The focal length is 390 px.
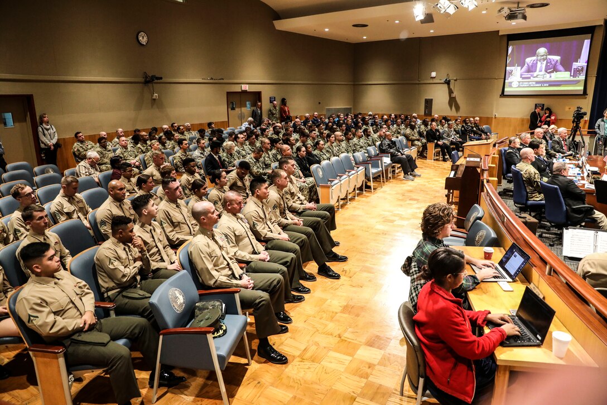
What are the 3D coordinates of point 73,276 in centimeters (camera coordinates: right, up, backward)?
(-160, -51, -272)

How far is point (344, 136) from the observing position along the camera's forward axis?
10016mm

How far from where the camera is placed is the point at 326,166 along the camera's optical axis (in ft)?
22.1

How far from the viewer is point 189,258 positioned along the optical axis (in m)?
3.05

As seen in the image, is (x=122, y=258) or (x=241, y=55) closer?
(x=122, y=258)

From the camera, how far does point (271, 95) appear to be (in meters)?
14.7

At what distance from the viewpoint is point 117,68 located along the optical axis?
9.66 metres

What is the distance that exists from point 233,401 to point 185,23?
11.1m

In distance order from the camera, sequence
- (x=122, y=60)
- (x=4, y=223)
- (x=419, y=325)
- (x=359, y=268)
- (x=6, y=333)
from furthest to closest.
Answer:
(x=122, y=60)
(x=359, y=268)
(x=4, y=223)
(x=6, y=333)
(x=419, y=325)

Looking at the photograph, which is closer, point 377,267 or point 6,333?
point 6,333

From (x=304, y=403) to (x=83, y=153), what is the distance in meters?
6.94

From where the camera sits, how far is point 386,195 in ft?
26.0

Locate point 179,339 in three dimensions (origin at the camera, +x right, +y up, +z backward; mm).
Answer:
(-776, -858, -2438)

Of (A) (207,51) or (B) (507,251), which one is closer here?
(B) (507,251)

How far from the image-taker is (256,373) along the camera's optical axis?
2924mm

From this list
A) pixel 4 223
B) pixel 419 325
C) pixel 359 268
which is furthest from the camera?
pixel 359 268

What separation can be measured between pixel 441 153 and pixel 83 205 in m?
10.8

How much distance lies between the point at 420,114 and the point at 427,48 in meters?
2.75

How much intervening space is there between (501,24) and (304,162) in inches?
415

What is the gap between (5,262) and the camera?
2.95 metres

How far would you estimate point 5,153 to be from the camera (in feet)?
26.4

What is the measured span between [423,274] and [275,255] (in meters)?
1.71

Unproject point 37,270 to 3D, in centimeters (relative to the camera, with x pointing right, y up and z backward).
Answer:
(-166, -42, -243)
